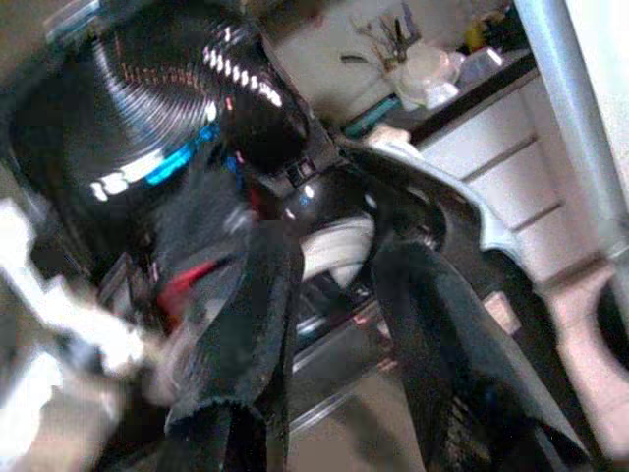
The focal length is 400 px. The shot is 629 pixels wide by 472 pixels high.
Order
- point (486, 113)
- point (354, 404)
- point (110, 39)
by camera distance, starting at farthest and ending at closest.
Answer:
point (486, 113) > point (110, 39) > point (354, 404)

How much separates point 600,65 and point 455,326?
0.774ft

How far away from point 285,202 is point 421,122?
486 mm

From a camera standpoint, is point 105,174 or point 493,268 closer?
point 493,268

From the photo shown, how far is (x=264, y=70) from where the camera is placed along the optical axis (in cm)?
68.4

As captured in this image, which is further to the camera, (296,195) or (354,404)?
(296,195)

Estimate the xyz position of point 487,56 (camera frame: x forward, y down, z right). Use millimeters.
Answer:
(1009, -451, 448)

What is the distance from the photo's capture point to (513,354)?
6.3cm

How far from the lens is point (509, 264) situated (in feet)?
1.228

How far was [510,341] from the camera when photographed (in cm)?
6.6

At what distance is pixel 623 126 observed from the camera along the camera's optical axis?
0.765 ft

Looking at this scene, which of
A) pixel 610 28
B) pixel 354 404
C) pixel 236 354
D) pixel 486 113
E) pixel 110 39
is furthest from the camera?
pixel 486 113

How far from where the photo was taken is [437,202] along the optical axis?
0.425m

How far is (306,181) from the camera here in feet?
2.378

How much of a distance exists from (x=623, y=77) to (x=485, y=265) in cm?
19.1

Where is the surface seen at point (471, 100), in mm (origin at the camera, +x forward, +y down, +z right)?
(969, -324, 388)

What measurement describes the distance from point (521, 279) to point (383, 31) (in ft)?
3.605

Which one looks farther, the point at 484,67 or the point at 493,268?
the point at 484,67

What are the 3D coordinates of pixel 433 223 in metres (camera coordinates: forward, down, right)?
(0.418, -0.009, 0.127)

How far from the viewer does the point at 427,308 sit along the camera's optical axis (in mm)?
71

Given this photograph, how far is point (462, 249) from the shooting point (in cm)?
37.0

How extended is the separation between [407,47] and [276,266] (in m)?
1.344

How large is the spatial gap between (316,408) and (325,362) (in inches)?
1.74
